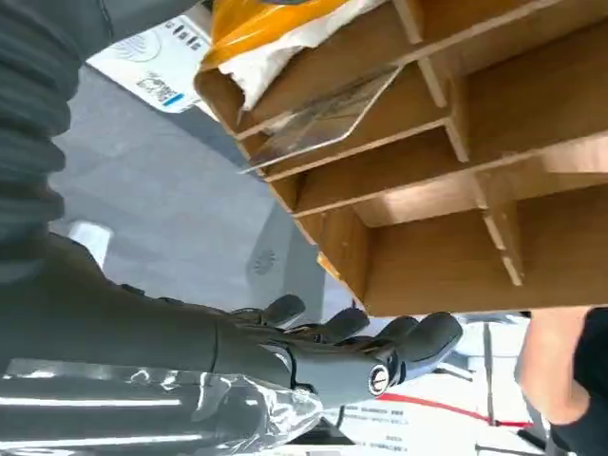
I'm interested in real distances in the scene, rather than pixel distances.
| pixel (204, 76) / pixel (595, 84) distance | 6.5 inches. |
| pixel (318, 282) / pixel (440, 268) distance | 47.7 inches. |
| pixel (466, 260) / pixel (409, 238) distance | 1.7 inches. |
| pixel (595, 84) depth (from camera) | 5.7 inches. |
